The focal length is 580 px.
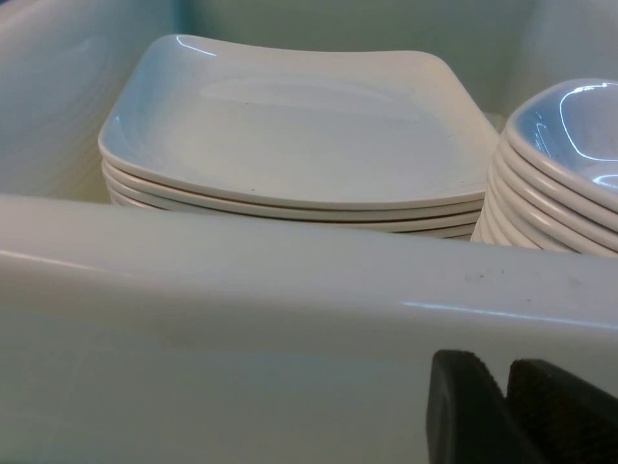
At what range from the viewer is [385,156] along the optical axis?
342 millimetres

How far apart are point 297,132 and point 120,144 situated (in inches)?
4.32

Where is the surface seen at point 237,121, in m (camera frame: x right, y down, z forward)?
(-0.045, -0.070, 0.365)

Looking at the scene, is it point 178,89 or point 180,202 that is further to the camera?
point 178,89

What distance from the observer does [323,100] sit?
15.99 inches

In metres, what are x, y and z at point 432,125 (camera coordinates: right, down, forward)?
(0.080, -0.069, 0.384)

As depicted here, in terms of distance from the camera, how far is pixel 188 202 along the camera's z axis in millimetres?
276

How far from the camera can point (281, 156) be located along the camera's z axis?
13.11 inches

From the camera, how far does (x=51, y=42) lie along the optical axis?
12.41 inches

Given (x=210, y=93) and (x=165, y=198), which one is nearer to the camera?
(x=165, y=198)

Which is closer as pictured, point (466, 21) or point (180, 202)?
point (180, 202)

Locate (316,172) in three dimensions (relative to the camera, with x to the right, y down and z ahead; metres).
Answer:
(0.004, -0.033, 0.321)

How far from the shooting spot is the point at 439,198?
11.53 inches

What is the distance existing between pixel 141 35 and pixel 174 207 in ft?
0.733

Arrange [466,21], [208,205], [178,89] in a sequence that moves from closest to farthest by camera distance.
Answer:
1. [208,205]
2. [178,89]
3. [466,21]

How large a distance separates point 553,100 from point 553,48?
251 millimetres

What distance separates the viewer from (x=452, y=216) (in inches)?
11.87

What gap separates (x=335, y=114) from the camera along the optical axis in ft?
1.278

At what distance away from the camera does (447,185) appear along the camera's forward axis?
1.036 feet

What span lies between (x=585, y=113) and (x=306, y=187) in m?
0.133

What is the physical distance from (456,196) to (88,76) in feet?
0.760

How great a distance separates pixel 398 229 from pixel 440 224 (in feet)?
0.075

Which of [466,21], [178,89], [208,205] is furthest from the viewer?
[466,21]
